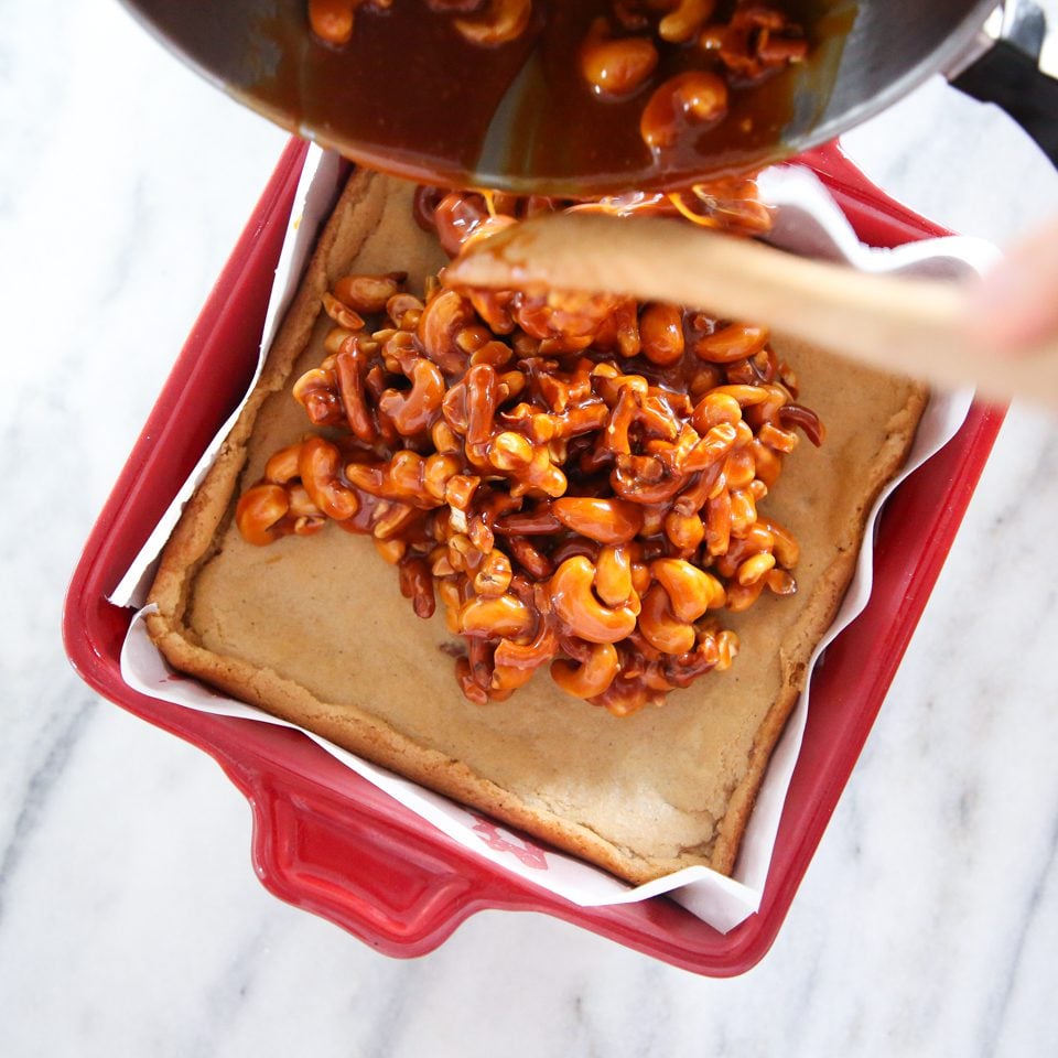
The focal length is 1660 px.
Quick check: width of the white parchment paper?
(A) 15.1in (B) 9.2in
B
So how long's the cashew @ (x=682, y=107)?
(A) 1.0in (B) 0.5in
A
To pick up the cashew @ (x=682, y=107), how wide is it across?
0.5in
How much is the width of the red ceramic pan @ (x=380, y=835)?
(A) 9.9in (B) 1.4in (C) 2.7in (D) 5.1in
A
